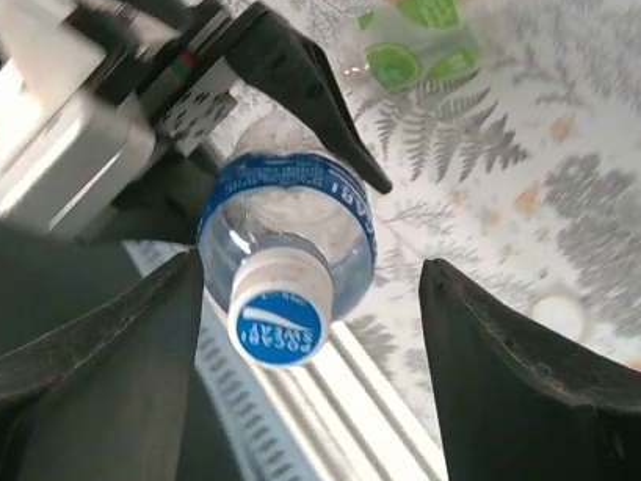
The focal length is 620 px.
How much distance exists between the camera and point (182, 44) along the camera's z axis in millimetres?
202

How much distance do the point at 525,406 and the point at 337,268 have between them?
13.1 cm

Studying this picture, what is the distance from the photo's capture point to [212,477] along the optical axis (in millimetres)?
522

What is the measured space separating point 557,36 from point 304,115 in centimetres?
30.1

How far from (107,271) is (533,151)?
1.323 ft

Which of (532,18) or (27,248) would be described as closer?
(532,18)

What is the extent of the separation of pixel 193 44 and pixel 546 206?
12.55 inches

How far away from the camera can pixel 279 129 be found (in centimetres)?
28.3

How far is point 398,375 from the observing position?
47.1cm

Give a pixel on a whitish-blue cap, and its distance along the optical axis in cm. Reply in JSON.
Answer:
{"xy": [279, 321], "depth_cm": 17.4}

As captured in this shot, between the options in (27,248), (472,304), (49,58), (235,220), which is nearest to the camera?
(472,304)

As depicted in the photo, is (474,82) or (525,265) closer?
(525,265)

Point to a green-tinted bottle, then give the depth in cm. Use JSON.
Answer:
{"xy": [419, 36], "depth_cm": 43.6}

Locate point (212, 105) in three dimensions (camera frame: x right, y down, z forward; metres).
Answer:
(-0.043, -0.053, 0.239)

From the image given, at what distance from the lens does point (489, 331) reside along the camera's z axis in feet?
0.32

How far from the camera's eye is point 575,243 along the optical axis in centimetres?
43.2

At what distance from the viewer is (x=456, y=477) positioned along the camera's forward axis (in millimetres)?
114

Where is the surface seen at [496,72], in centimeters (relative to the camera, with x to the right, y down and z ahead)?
(13.6, -13.0, 47.0)

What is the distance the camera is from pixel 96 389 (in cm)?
8.0
